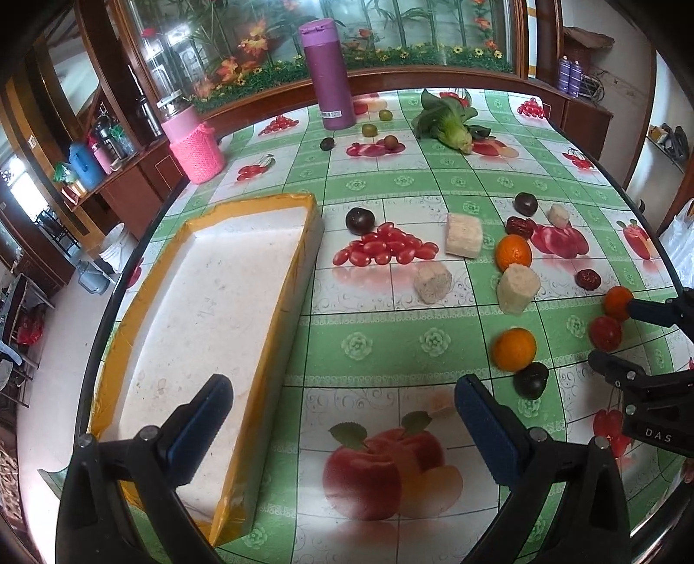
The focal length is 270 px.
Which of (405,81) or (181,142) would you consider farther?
(405,81)

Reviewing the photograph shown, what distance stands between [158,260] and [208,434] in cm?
25.6

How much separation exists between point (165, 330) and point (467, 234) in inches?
12.00

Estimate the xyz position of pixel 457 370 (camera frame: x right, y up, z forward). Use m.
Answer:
(0.081, -0.050, 0.170)

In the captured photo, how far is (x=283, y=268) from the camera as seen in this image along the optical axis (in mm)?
248

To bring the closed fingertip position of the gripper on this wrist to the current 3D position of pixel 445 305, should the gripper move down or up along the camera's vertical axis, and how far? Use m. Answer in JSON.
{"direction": "up", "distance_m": 0.030}

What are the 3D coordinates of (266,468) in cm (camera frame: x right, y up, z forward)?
(-5.3, -11.9, 15.4)

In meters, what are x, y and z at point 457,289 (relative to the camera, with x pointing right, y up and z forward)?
(0.094, 0.008, 0.205)

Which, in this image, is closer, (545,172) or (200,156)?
(545,172)

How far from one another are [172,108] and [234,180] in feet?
0.60

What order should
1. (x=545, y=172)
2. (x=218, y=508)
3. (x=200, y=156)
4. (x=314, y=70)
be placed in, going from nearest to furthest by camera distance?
(x=218, y=508) → (x=545, y=172) → (x=314, y=70) → (x=200, y=156)

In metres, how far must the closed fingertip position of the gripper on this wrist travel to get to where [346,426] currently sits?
0.06

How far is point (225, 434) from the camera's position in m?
0.17

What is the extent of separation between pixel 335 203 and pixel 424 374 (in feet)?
0.68

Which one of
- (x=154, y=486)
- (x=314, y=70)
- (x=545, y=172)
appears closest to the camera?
(x=154, y=486)

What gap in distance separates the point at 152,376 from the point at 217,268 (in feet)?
0.45

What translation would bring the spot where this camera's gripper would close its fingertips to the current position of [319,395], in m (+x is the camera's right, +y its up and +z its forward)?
(-0.016, -0.033, 0.049)

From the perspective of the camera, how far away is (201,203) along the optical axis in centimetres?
36.6

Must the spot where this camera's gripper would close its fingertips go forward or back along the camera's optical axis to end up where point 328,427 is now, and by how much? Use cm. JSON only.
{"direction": "forward", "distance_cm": 3.5}

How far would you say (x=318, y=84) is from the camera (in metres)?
0.35

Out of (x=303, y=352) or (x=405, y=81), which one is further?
(x=405, y=81)

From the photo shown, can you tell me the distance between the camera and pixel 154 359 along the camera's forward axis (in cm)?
22.0

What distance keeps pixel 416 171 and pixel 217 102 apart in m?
1.23

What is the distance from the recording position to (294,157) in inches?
14.93

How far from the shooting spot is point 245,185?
1.179 ft

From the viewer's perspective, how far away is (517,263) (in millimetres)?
180

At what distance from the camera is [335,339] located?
202 mm
